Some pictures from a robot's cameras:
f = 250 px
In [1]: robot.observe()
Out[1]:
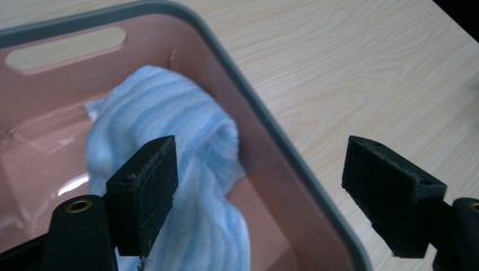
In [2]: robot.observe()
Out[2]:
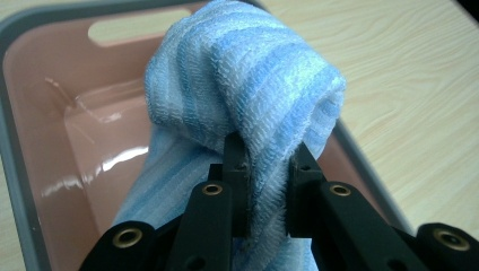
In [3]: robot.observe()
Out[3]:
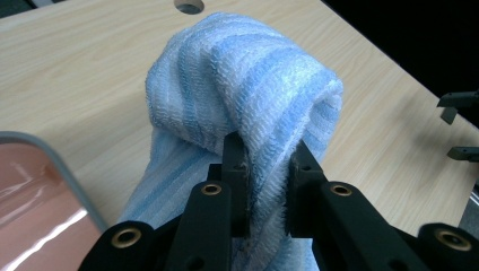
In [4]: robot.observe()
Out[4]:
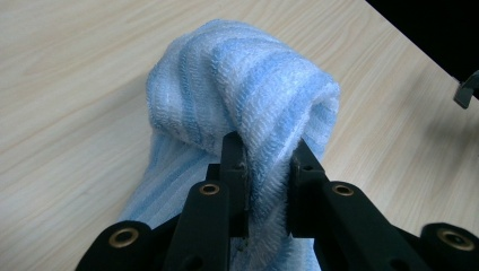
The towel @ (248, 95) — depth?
~88 millimeters
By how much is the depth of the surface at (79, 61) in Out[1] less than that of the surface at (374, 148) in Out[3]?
161 millimeters
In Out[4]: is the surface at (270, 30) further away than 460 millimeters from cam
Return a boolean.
false
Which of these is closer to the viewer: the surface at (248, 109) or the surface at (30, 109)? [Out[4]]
the surface at (248, 109)
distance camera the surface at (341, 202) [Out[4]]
~65 millimeters
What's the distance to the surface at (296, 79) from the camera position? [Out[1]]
~316 millimeters
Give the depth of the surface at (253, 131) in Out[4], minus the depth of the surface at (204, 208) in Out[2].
24 millimeters
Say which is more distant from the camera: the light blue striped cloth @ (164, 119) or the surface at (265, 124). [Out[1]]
the surface at (265, 124)
